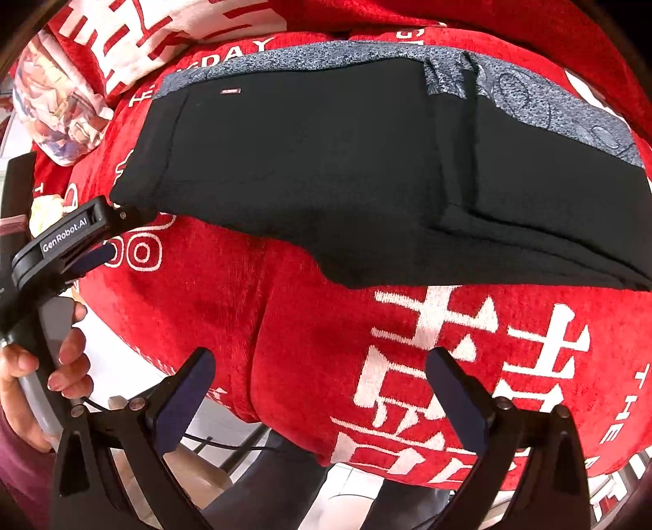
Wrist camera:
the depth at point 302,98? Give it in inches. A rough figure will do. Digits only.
7
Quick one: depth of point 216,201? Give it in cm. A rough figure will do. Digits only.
20
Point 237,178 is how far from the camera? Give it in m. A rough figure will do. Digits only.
0.19
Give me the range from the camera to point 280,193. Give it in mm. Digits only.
184
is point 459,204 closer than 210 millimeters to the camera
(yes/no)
Yes.
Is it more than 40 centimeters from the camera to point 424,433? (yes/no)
No.
